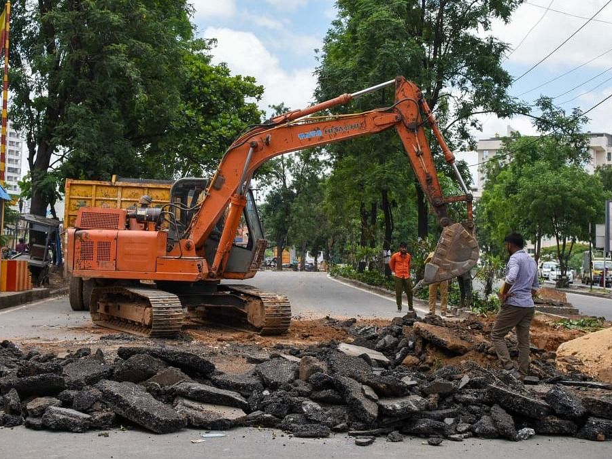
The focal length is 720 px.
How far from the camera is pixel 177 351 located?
789cm

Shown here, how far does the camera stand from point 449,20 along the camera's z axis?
2668cm

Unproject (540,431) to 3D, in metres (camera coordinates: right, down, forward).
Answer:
(2.22, 1.91, 6.91)

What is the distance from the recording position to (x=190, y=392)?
23.0ft

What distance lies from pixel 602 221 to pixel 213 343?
4249 centimetres

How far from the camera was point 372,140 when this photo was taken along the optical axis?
26.4 meters

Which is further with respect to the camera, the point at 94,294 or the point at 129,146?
the point at 129,146

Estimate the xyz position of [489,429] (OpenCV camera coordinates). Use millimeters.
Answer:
(1691, 1842, 6699)

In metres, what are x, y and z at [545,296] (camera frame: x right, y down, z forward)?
(6.99, 1.97, 21.40)

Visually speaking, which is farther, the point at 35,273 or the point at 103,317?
the point at 35,273

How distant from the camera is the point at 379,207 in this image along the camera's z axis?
4993 cm

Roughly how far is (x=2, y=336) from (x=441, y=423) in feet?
29.2

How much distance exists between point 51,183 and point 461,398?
2009 centimetres

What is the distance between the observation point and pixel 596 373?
10.3 m

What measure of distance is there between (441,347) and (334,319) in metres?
6.45

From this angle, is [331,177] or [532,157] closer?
[331,177]

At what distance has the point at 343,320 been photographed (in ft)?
54.3

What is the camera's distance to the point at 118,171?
26.0 m

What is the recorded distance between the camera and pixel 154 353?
800 centimetres

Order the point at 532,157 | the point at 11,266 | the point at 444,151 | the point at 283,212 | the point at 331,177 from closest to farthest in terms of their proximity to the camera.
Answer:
the point at 444,151
the point at 11,266
the point at 331,177
the point at 532,157
the point at 283,212

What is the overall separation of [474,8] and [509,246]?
61.7 ft

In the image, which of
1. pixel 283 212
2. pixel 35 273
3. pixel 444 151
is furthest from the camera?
pixel 283 212

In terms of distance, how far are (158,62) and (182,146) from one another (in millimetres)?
7108
